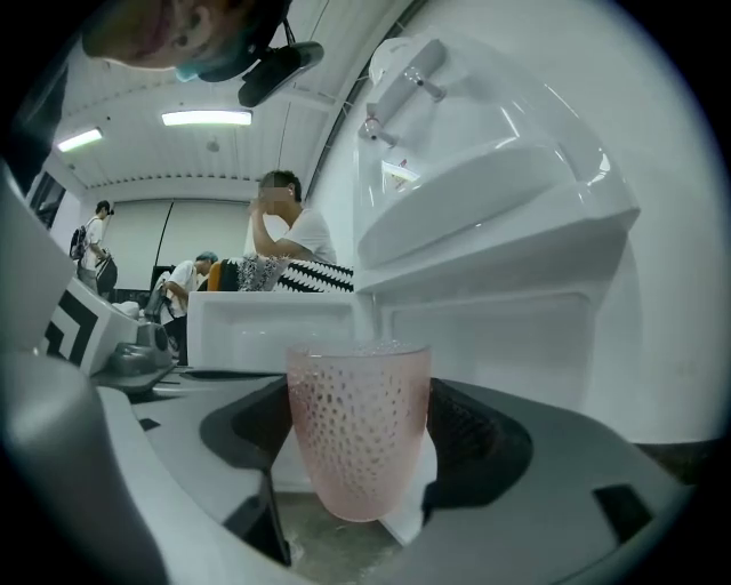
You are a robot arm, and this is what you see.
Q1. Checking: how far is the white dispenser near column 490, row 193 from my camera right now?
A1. Around 9.9cm

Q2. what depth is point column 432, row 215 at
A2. Around 14.1cm

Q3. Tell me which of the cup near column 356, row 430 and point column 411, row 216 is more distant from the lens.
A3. Point column 411, row 216

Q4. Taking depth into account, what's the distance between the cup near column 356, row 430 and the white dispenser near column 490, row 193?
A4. Around 16.3cm

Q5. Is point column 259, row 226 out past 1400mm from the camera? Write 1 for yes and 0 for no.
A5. 0

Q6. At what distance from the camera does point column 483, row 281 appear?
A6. Around 16.4cm

